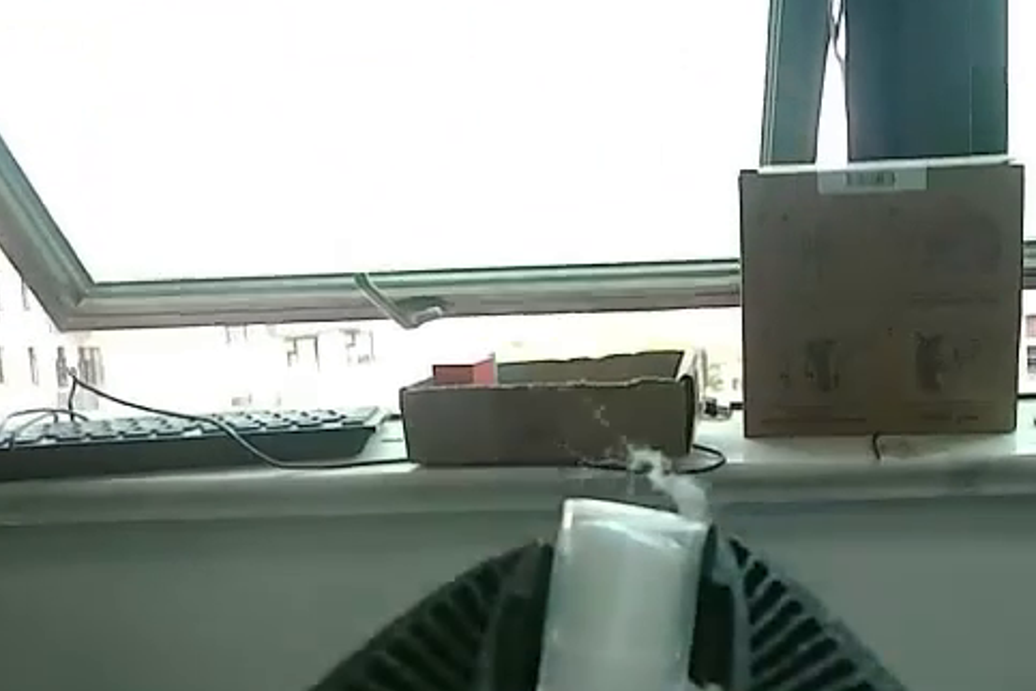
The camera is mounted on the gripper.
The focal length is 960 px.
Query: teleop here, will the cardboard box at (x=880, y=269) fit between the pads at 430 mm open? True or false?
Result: true
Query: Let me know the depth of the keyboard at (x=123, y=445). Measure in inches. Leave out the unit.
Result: 24.6
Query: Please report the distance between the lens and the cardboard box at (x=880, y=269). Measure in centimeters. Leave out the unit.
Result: 63.1
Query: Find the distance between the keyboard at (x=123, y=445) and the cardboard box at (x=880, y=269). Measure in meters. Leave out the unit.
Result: 0.503
